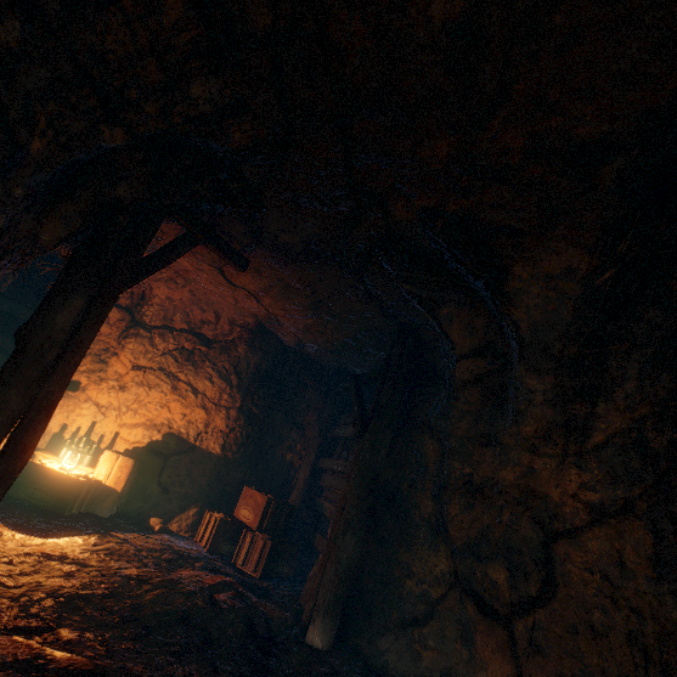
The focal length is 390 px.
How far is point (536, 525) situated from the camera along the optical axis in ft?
10.9

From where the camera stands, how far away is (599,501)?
303cm

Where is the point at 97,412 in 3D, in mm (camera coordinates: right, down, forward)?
(-5032, 1552, 8012)

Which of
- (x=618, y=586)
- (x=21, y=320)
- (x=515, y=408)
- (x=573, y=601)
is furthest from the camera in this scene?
(x=21, y=320)

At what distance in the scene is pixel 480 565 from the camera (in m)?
3.79

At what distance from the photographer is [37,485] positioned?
6259mm

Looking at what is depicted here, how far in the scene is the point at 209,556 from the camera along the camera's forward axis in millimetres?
6744

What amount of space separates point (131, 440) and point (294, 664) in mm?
5755

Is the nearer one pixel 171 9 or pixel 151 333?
pixel 171 9

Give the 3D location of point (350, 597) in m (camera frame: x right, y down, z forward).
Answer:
(0.17, 3.70, 5.46)

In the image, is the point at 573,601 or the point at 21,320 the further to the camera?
the point at 21,320

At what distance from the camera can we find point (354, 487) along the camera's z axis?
18.0ft

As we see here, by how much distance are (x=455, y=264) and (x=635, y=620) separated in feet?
10.6

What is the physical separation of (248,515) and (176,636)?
11.0 ft

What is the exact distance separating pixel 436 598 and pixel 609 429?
2865 mm

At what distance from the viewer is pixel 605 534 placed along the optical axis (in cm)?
291

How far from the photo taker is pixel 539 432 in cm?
358

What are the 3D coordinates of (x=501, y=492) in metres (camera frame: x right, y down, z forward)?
(1.55, 1.48, 3.70)

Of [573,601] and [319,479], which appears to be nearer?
[573,601]

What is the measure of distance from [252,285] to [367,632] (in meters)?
5.35

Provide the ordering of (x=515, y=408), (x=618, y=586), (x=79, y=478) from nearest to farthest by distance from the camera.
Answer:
(x=618, y=586)
(x=515, y=408)
(x=79, y=478)

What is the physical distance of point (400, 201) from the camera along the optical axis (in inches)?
151

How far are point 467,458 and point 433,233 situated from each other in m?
2.46
